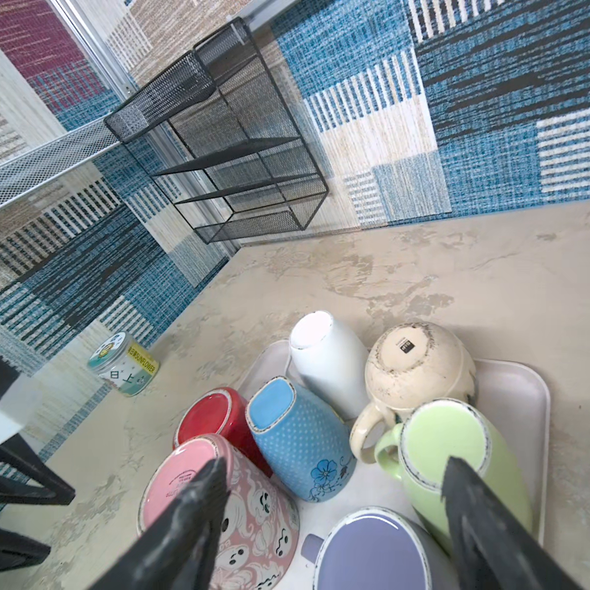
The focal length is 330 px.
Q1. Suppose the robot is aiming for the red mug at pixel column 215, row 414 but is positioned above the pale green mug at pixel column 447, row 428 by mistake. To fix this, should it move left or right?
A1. left

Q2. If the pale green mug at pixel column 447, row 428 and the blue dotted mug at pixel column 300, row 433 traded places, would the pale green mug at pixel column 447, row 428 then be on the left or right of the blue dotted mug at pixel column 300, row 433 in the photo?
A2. left

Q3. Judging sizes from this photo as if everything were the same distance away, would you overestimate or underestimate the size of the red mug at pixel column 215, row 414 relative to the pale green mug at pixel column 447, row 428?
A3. underestimate

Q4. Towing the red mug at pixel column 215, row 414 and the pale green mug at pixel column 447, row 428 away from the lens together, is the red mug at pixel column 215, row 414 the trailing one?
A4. no

